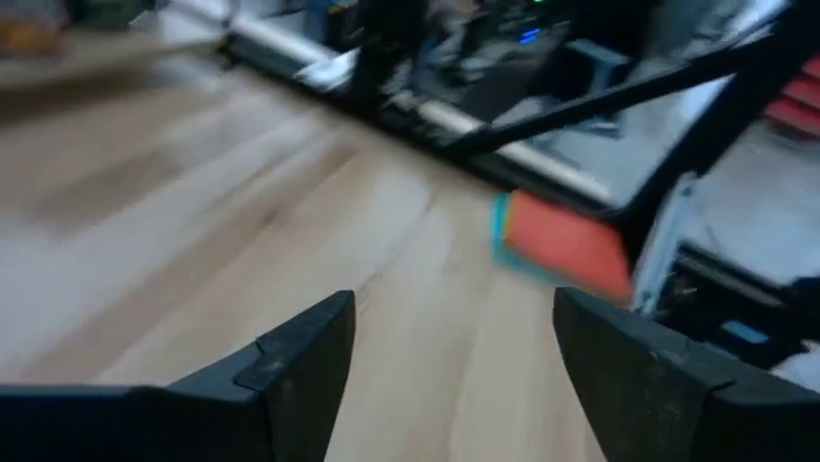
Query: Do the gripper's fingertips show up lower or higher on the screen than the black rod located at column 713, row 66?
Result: lower
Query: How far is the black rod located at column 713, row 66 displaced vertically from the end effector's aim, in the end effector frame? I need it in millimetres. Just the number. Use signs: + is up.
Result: 72
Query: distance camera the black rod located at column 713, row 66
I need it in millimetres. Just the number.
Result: 380
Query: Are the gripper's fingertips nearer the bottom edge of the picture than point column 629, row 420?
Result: no
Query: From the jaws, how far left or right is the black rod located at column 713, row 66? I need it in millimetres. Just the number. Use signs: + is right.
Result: 267
